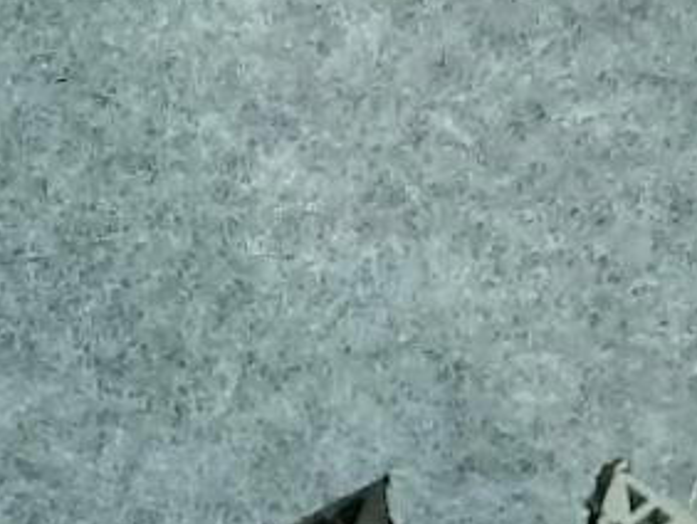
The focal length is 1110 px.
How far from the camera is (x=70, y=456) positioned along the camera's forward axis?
0.16m

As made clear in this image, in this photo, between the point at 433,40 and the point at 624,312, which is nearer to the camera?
the point at 624,312

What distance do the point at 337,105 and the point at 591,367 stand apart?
57mm

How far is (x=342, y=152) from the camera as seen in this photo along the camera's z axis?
0.555 ft

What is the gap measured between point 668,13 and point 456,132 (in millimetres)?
35

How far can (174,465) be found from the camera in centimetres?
15.9

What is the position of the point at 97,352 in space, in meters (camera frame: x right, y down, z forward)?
(-0.037, 0.013, 0.168)

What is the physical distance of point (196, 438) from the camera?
159 mm

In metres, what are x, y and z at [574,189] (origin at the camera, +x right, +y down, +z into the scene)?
(0.032, -0.010, 0.157)

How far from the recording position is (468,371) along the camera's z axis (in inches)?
5.98

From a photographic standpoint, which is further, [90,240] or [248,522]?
[90,240]

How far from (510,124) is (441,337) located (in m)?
0.03

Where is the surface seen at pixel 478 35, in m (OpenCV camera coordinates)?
(0.020, -0.034, 0.170)

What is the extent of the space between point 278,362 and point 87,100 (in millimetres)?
56

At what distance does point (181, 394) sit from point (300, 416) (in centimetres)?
1.8

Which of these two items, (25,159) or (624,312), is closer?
(624,312)

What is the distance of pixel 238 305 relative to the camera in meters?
0.17

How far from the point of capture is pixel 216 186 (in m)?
0.17

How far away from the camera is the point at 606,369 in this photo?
0.15 metres

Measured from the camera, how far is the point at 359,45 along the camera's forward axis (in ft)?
0.57
